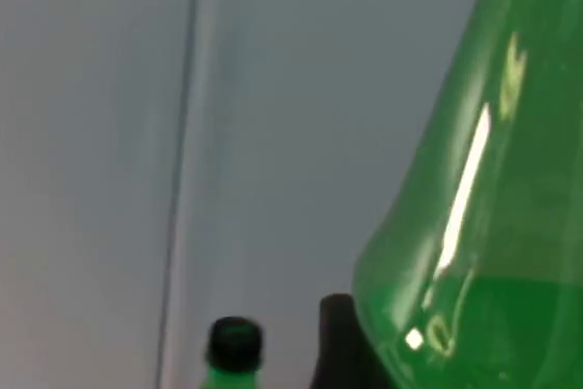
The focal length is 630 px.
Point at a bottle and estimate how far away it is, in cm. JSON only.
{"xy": [236, 338], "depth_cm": 32.6}
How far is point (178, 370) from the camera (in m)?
0.53
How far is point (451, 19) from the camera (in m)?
0.40
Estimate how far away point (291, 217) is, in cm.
46.3
